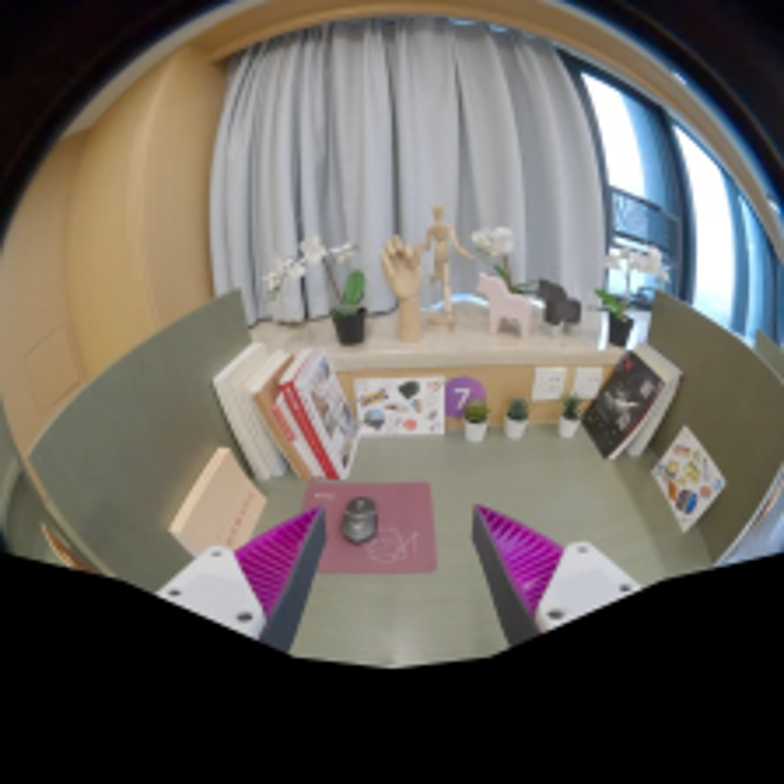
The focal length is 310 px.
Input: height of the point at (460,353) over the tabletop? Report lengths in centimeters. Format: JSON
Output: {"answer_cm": 20.7}
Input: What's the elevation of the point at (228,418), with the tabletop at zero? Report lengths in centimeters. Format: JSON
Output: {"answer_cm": 18.0}
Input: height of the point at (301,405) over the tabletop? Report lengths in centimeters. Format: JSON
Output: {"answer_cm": 19.8}
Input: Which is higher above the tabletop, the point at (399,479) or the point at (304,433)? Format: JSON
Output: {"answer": "point at (304,433)"}
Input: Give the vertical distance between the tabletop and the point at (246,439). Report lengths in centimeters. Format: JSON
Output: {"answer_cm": 12.2}
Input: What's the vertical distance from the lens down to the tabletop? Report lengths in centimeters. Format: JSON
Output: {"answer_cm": 48.7}
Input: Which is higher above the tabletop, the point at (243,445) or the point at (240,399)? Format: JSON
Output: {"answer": "point at (240,399)"}
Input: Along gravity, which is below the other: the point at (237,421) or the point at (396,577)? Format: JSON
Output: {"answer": "point at (396,577)"}
